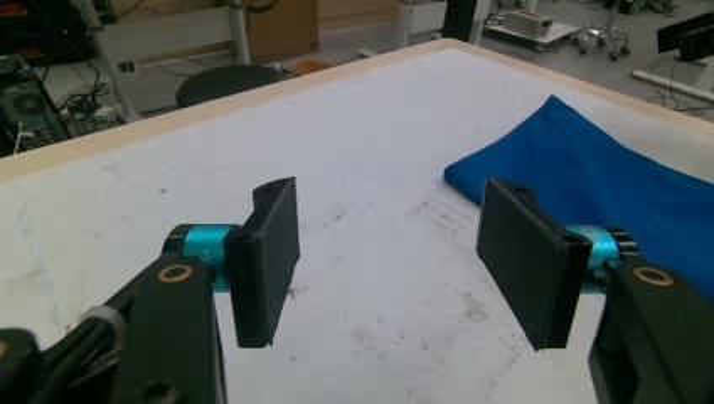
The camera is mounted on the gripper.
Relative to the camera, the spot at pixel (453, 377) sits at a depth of 19.9 cm.
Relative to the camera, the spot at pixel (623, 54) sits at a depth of 263.8 cm.
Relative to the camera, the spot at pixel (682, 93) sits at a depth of 219.0 cm.
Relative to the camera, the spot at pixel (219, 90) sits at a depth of 98.3 cm.
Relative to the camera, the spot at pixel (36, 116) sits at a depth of 131.0 cm.
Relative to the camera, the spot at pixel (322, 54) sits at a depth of 242.2 cm.
